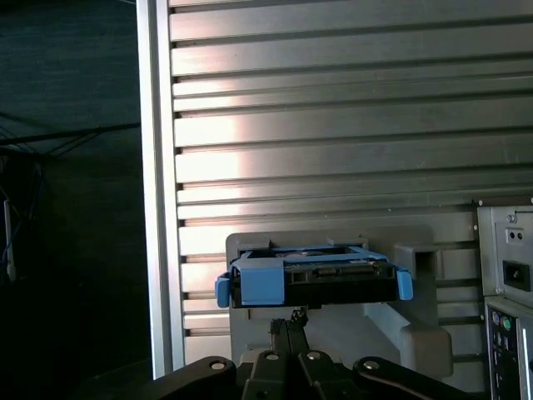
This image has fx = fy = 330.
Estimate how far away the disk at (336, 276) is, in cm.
19.1
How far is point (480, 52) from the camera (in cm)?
35.0
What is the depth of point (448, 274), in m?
0.346
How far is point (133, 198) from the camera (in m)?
1.169
